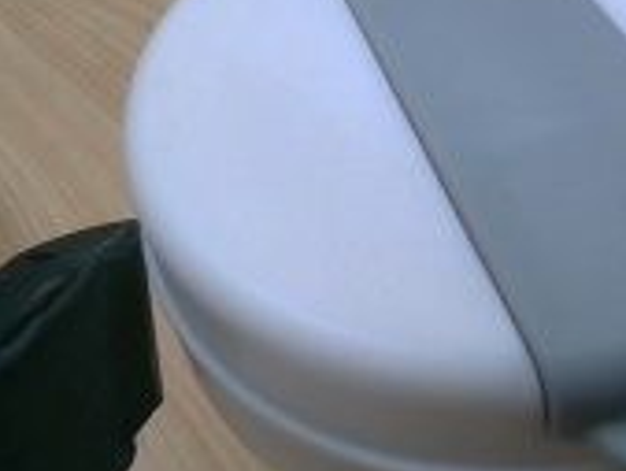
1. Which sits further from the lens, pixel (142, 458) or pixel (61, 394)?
pixel (142, 458)
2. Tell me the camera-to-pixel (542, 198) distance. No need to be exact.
approx. 7 cm
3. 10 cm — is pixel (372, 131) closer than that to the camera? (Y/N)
Y
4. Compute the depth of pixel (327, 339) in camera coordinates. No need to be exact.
approx. 7 cm
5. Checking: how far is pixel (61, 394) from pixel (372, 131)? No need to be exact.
approx. 4 cm
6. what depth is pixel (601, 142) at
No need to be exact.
approx. 7 cm
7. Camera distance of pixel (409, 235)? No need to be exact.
approx. 7 cm
